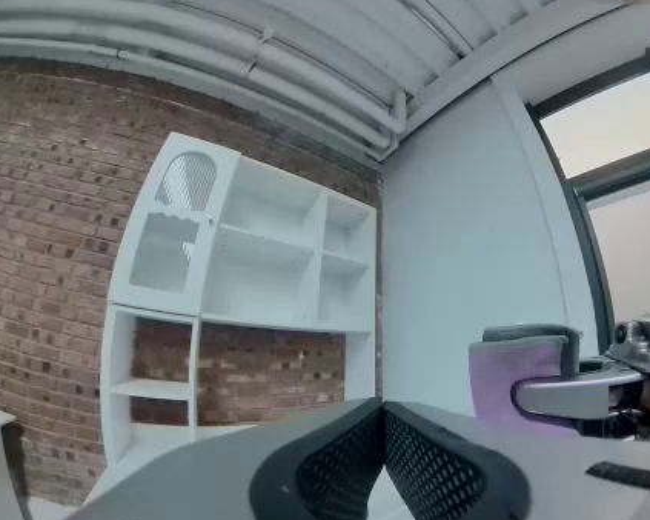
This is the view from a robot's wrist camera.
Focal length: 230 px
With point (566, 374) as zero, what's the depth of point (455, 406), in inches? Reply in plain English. Behind point (566, 374), at a greater camera distance, sits point (455, 406), by 28.6 in.
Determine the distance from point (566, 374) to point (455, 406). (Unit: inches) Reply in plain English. From point (566, 374) to point (455, 406) it is 40.1 in.
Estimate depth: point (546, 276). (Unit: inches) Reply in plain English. As far as I can tell, point (546, 276) is 24.9 in from the camera.
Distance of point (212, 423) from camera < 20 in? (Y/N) N
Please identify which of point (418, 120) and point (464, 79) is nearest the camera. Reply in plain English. Between point (418, 120) and point (464, 79), the lens is nearest to point (464, 79).
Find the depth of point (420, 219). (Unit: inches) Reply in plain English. Along the camera's viewing axis, point (420, 219) is 52.6 in out.
